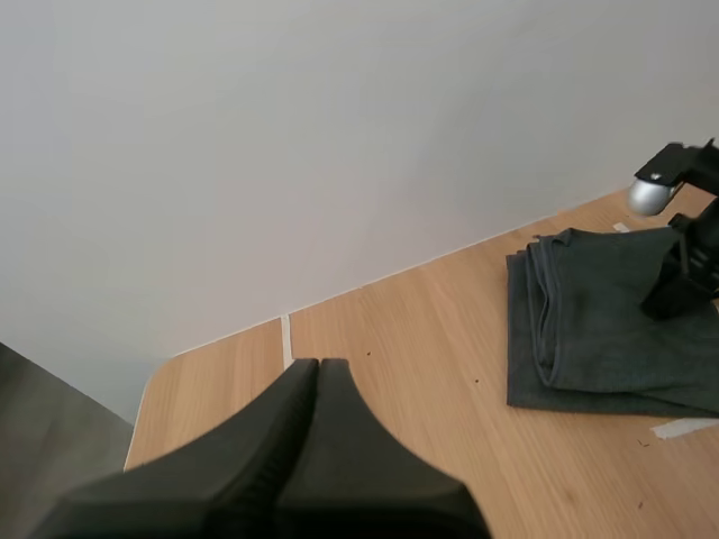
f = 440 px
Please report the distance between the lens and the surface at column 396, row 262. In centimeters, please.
59.4 centimeters
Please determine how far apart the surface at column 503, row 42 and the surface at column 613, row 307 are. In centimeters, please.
29.0 centimeters
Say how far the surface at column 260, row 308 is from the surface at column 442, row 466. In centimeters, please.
32.5 centimeters
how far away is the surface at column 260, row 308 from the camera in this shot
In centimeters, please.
60.6 centimeters
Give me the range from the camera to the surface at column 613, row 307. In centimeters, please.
44.5 centimeters
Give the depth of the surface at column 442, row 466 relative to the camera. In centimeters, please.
40.1 centimeters
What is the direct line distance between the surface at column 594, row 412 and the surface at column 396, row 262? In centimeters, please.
29.7 centimeters
